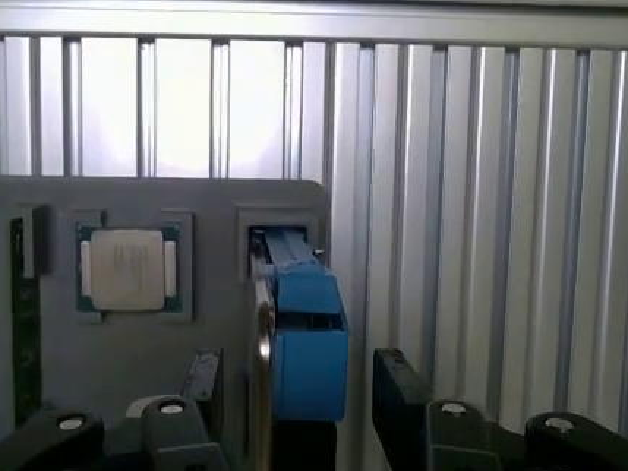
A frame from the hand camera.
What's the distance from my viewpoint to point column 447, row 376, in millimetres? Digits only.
343
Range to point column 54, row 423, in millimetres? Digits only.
101
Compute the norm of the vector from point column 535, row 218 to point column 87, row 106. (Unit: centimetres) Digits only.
25.4
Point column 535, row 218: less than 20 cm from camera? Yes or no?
No.
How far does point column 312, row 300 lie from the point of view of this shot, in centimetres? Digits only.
17.1
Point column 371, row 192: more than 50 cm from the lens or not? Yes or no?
No.
